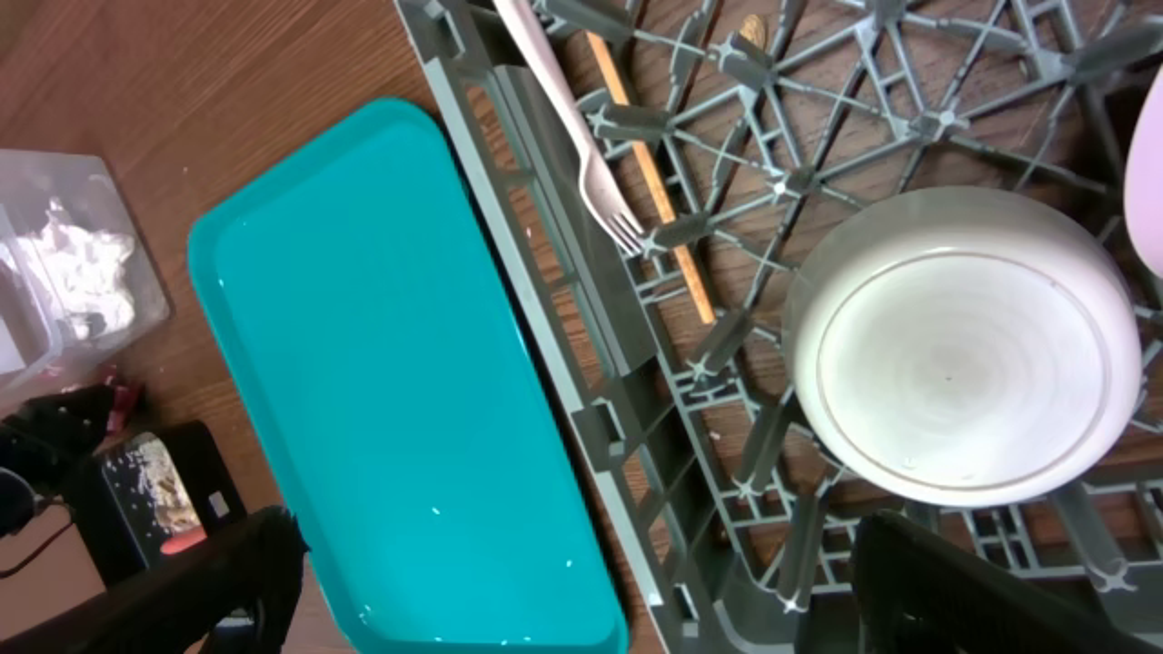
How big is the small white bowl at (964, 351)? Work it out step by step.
Real size ≈ 10.8 cm
Edges: (920, 191), (1005, 502)
Size in pixels = √((1005 - 920)² + (502 - 191)²) = 322 px
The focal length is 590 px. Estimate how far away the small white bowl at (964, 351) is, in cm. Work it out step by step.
Depth = focal length · real size / size in pixels = 590 · 10.8 / 322 = 19.8 cm
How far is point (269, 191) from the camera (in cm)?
44.0
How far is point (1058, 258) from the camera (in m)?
0.170
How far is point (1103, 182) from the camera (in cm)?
22.6
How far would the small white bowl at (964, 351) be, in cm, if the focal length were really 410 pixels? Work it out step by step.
Depth = focal length · real size / size in pixels = 410 · 10.8 / 322 = 13.8 cm
